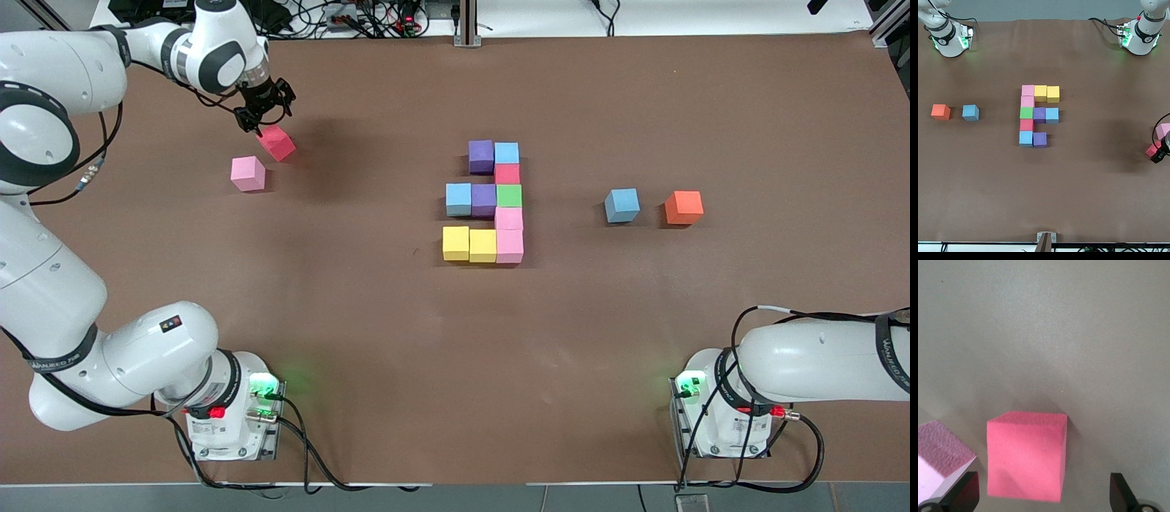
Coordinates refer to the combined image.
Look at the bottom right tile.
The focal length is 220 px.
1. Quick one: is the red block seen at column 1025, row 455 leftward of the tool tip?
yes
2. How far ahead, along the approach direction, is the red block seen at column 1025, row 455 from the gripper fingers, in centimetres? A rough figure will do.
Close to 1 centimetre.
